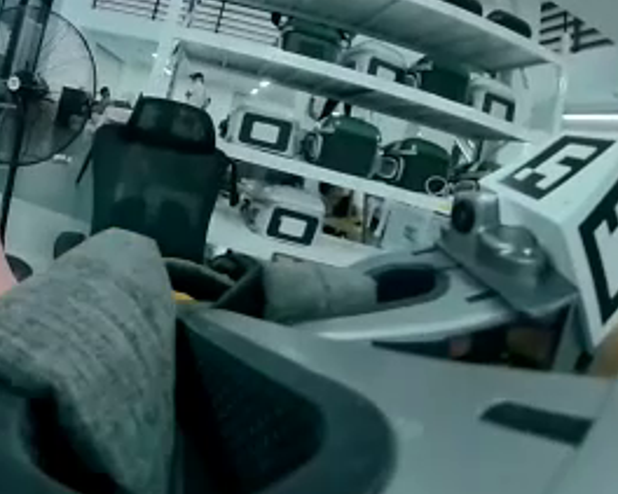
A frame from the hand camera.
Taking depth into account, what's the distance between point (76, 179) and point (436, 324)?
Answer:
3.36 m
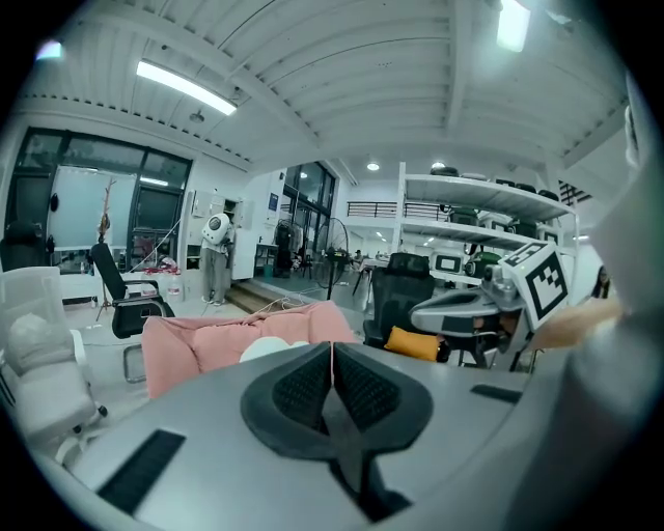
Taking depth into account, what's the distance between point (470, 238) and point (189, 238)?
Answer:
3.88 m
